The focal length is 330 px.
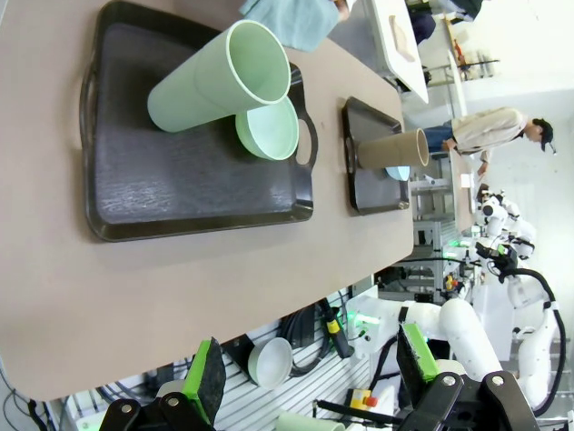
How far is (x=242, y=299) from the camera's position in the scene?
1.565ft

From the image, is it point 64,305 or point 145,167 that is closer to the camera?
point 64,305

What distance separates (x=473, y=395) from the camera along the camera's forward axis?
81 mm

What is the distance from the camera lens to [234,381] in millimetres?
633

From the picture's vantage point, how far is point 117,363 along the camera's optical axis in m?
0.32

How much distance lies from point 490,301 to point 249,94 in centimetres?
275.6

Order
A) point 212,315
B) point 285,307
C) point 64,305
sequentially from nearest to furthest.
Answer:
point 64,305
point 212,315
point 285,307

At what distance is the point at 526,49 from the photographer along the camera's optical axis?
3.43m

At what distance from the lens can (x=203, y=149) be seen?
1.406 ft

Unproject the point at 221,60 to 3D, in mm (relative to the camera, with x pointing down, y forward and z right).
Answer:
(-133, 258, -56)

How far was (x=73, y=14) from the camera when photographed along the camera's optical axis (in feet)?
0.90

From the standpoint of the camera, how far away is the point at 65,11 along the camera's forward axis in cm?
26.6

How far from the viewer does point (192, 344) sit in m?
0.40

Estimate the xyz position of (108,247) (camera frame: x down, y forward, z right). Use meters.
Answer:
(0.035, 0.323, -0.194)

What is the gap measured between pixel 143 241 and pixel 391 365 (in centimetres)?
234.8

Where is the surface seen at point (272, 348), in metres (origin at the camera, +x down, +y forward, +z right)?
(0.278, 0.653, -0.031)

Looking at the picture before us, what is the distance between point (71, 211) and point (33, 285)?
0.09m

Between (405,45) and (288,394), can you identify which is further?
(405,45)

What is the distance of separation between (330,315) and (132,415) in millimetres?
835

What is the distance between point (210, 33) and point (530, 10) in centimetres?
547.7

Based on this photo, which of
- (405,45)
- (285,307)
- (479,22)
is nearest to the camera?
(285,307)

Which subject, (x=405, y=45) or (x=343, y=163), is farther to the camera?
(x=405, y=45)

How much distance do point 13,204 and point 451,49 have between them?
4.71m
